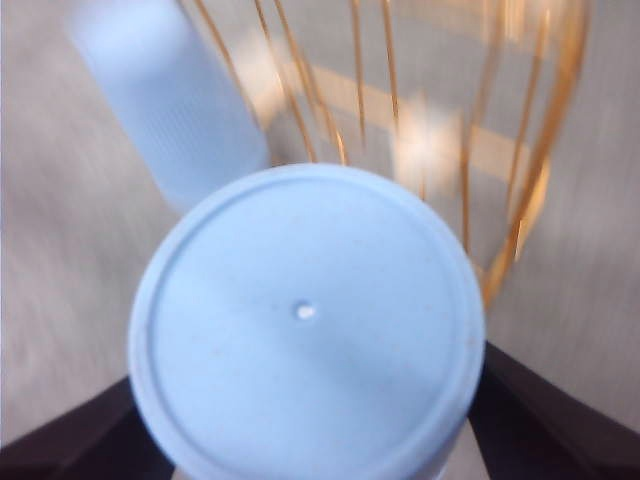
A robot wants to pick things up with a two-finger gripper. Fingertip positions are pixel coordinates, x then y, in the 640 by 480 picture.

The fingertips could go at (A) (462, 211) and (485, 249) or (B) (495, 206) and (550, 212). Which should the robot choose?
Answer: B

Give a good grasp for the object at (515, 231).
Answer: [[497, 206], [548, 212]]

